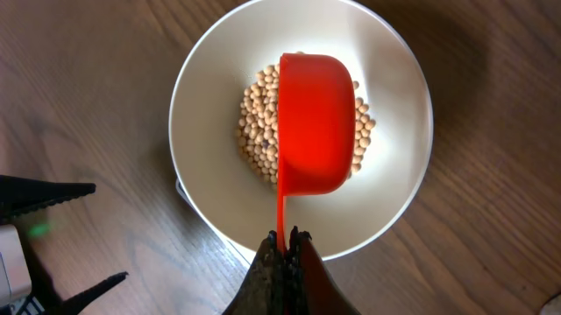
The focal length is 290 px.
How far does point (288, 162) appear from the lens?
9.2cm

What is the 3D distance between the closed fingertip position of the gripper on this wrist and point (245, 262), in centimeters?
21.4

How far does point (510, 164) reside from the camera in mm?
229

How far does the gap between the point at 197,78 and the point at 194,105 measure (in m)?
0.02

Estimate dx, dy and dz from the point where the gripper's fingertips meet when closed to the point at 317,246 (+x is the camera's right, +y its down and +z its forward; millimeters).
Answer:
(26, 25, 93)

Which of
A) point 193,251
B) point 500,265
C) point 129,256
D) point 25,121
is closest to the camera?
point 500,265

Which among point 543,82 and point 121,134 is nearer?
point 543,82

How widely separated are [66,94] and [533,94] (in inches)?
19.36

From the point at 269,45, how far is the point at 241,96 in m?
0.05

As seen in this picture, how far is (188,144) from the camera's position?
0.21 meters

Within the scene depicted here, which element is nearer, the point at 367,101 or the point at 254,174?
the point at 367,101

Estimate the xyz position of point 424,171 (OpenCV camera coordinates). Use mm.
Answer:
(80, 8, 154)

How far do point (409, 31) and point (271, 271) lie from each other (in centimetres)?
24.5

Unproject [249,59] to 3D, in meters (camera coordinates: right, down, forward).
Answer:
(-0.022, -0.076, 0.221)

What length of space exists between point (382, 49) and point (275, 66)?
91 mm

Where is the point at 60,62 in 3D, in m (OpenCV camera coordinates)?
(-0.277, -0.119, 0.358)

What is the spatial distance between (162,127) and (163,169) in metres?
0.05

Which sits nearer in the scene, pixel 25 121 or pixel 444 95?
pixel 444 95

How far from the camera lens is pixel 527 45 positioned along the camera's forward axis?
0.720ft

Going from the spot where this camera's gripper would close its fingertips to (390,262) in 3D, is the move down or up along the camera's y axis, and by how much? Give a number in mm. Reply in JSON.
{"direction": "down", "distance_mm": 64}

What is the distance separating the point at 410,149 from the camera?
0.17 metres

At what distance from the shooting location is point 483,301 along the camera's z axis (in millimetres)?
244

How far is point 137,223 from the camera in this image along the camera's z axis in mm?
345

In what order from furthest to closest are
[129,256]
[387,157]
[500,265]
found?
1. [129,256]
2. [500,265]
3. [387,157]

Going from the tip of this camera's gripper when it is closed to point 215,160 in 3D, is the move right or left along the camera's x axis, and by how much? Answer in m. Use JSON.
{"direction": "left", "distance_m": 0.050}

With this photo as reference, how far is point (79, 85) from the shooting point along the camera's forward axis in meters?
0.35

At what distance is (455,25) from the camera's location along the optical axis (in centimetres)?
23.1
